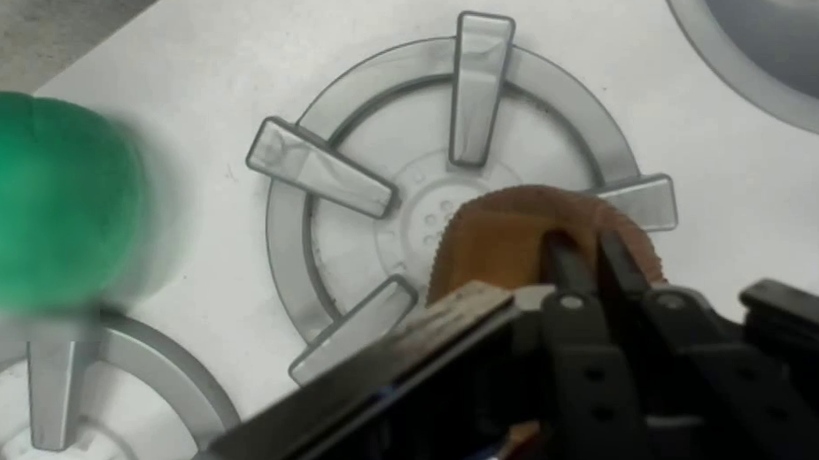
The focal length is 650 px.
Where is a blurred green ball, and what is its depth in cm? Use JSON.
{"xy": [22, 200], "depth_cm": 17.7}
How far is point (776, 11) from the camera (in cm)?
23.1
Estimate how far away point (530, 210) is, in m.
0.18
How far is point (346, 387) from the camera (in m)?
0.10
